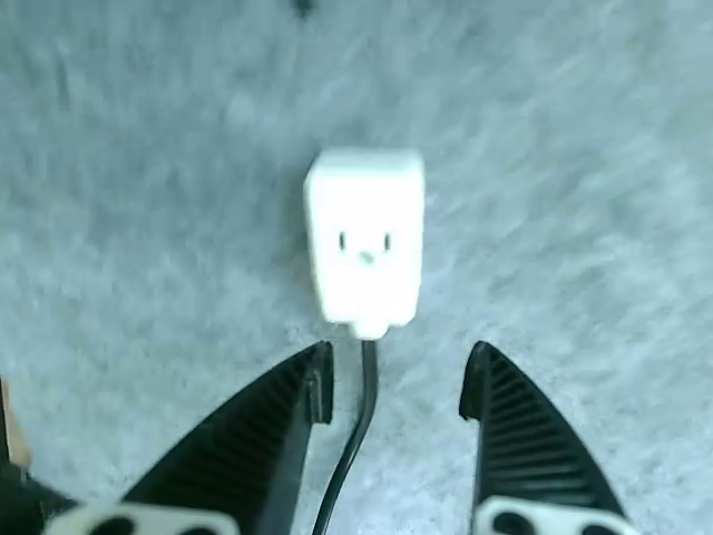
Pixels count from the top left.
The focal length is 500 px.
Estimate the camera's range to the socket near x=365, y=240.
A: 5.1 inches
B: 9.8 inches
C: 19.0 inches
Answer:
A: 5.1 inches
Estimate the camera's range to the spot at x=469, y=237.
A: 25.7 inches
B: 12.4 inches
C: 53.3 inches
D: 6.0 inches
Answer:
D: 6.0 inches
The spot at x=16, y=396 is how far from the camera?
A: 7.7 inches
B: 5.4 inches
Answer:
A: 7.7 inches
Let me know whether the spot at x=119, y=30 is farther from the camera than 7 inches.
A: No
B: Yes
Answer:
A: No
